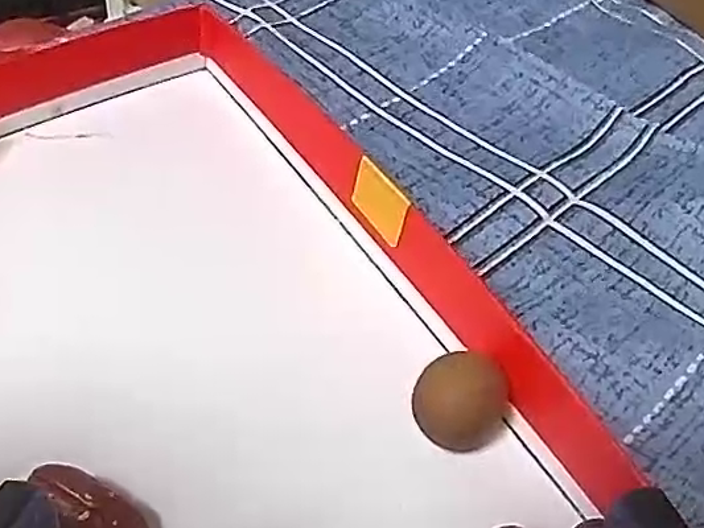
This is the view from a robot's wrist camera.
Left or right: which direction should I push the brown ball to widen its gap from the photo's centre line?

Right

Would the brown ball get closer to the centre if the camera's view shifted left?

No

